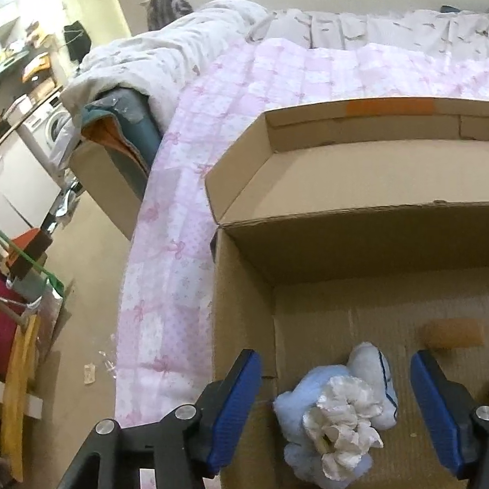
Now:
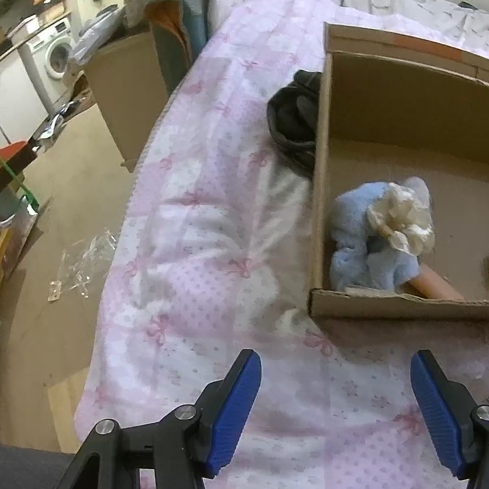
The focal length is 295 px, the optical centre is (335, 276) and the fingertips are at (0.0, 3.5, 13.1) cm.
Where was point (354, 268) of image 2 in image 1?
[304, 465]
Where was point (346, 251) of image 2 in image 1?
[294, 448]
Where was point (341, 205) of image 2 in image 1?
[278, 414]
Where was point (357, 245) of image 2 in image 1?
[303, 445]
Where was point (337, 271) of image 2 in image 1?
[289, 465]
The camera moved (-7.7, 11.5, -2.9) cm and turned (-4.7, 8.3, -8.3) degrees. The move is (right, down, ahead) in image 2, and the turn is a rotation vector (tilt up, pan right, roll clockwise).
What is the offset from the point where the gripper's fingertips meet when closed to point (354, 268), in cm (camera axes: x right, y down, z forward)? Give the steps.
Same point in image 1: (304, 465)
Lens distortion: too large to triangulate
Depth by eye: about 20.5 cm
Right of the camera = (x - centre x) * depth / focal length = (354 - 335) * 20.5 / 295 = 1.3 cm
Down from the camera = (y - centre y) * depth / focal length = (268 - 276) * 20.5 / 295 = -0.6 cm
Offset = (right, down, depth) - fingertips = (1.3, -0.6, 20.5) - (0.0, 3.5, 13.1) = (1.3, -4.1, 7.4) cm
Would the fingertips close on that exact spot? no
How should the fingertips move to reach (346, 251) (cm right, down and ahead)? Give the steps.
Same point in image 1: (294, 448)
Lens distortion: too large to triangulate
Depth by eye: about 20.8 cm
Right of the camera = (x - centre x) * depth / focal length = (346 - 335) * 20.8 / 295 = 0.8 cm
Down from the camera = (y - centre y) * depth / focal length = (251 - 276) * 20.8 / 295 = -1.8 cm
Offset = (right, down, depth) - fingertips = (0.8, -1.8, 20.8) - (0.0, 3.5, 13.1) = (0.8, -5.3, 7.7) cm
Would the fingertips close on that exact spot? no
